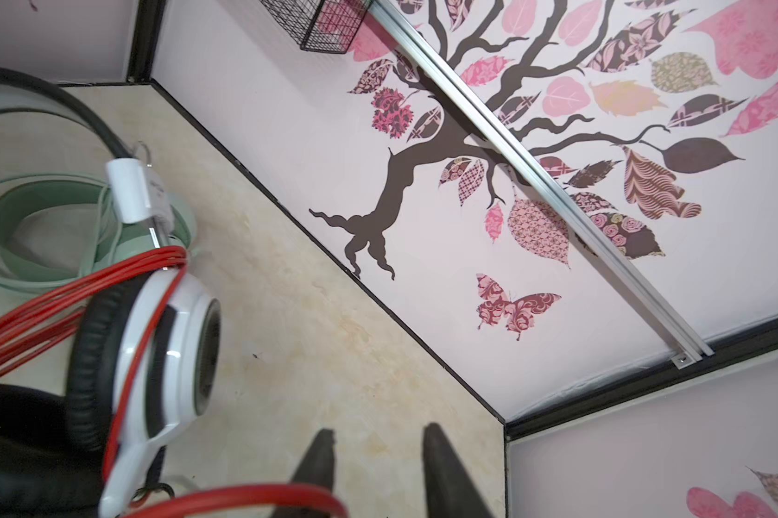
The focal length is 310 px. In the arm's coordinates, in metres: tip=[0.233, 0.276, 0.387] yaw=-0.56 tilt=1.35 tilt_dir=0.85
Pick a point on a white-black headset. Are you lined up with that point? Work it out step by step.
White-black headset: at (171, 337)
Spot straight below the gripper: below the picture
Gap right in the picture ≈ -0.065 m
Gap up in the picture ≈ 0.061 m
Picture right, in the arm's axes = (cos(yaw), sin(yaw)) = (cos(-0.56), sin(-0.56)) = (0.847, -0.531)
Picture up, in the arm's axes = (-sin(yaw), cos(yaw)) = (0.531, 0.847)
Move = gap right * picture right + gap up * picture up = -0.065 * (0.847, -0.531) + 0.061 * (0.531, 0.847) = (-0.023, 0.086) m
New position = tip + move = (0.233, 0.276) + (-0.023, 0.086) = (0.210, 0.362) m
Length of the move = sqrt((-0.023)^2 + 0.086^2) = 0.089 m
Lined up (within 0.02 m)? 0.089 >= 0.02, so no
